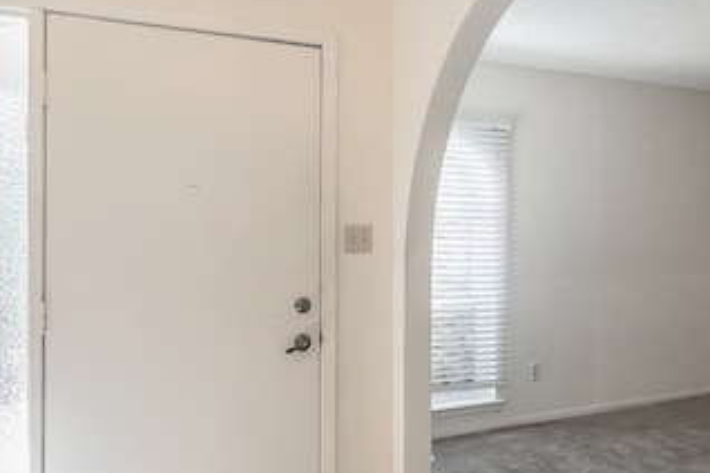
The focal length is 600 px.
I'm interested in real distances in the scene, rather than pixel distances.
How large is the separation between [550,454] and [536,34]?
247 centimetres

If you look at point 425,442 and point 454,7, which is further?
point 425,442

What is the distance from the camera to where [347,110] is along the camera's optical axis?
2.48 m

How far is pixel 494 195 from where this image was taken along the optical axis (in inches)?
152

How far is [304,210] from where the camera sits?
243 centimetres

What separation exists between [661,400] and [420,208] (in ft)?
10.3

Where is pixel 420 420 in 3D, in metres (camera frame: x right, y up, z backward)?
(0.28, -0.74, -2.40)

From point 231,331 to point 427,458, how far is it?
0.93m

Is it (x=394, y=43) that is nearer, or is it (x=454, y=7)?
(x=454, y=7)

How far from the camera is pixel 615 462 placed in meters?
3.21

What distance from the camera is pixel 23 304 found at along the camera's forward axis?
225cm

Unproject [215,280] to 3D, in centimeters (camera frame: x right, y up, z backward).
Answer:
(-49, -16, -235)

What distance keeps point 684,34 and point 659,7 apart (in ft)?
1.61

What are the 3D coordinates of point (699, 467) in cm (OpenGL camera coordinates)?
(194, -130, -306)

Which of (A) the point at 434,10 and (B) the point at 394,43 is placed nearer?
(A) the point at 434,10

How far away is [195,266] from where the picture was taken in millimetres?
2333

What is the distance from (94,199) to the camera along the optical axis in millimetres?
2259

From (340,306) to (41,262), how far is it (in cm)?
102

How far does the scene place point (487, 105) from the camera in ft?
12.6

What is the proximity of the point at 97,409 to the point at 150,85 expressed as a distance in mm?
1144

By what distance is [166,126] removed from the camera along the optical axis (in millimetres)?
2312
